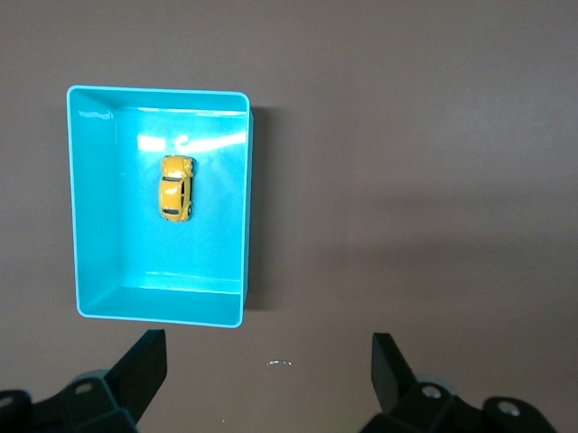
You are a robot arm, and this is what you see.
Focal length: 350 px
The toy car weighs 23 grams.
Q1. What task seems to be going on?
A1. Possibly picking or placing a toy car

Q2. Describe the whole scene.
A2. A rectangular turquoise bin on a plain brownish-grey surface holds a small yellow toy car. Two black gripper fingers reach in from the bottom corners, with a tiny silvery scrap lying between them. Light reflects off the inside of the bin, and a shadow falls to its right.

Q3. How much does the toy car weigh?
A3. The toy car weighs 23 grams.

Q4. Depth to the yellow beetle car at x=175, y=188, please. No need to be exact. Tell me briefly.
A4. The yellow beetle car at x=175, y=188 sits about 527 mm away.

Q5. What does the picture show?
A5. A small yellow toy car sits in a turquoise bin on a plain surface, with black gripper fingers at the bottom of the view.

Q6. closer one? the small silvery curved scrap at x=279, y=363 / the turquoise bin at x=91, y=271
Tell me briefly.
A6. Closer: the turquoise bin

